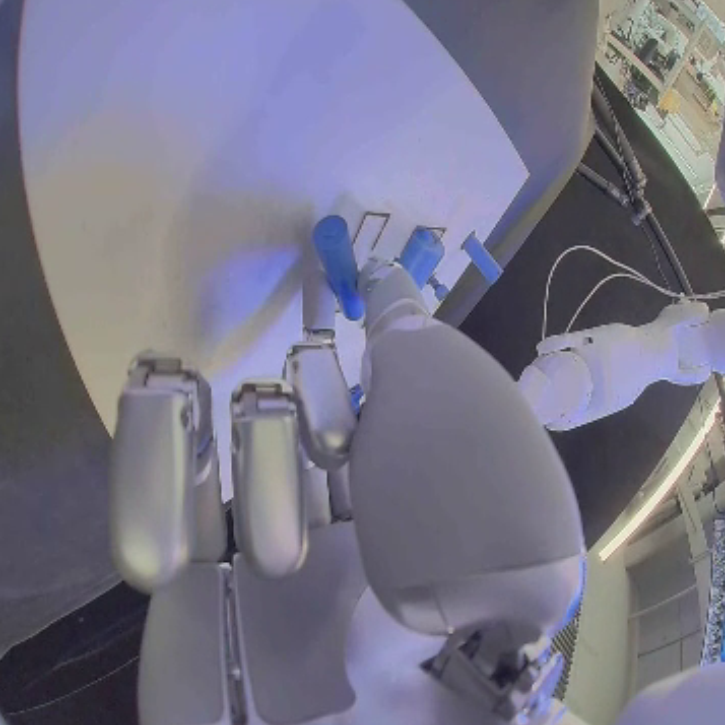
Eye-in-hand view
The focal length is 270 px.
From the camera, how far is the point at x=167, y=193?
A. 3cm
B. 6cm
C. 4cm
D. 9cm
B

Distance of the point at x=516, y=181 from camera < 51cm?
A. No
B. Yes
B

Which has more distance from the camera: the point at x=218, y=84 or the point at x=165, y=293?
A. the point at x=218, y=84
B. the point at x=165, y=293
B

